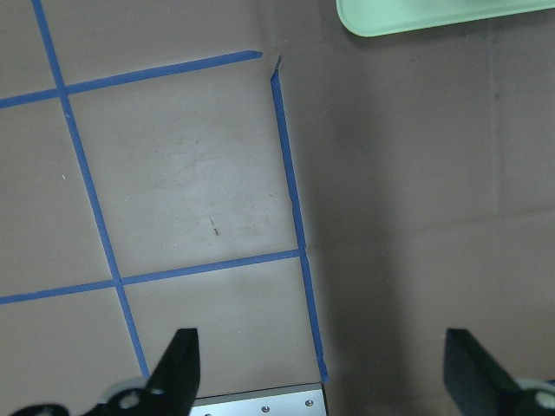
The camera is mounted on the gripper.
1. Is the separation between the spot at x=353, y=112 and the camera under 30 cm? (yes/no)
no
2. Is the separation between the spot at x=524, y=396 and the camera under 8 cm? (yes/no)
no
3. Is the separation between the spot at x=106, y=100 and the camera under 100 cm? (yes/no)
yes
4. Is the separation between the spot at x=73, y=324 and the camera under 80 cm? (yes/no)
yes
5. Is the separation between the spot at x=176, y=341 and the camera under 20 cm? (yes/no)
yes
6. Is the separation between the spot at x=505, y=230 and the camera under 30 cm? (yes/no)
no
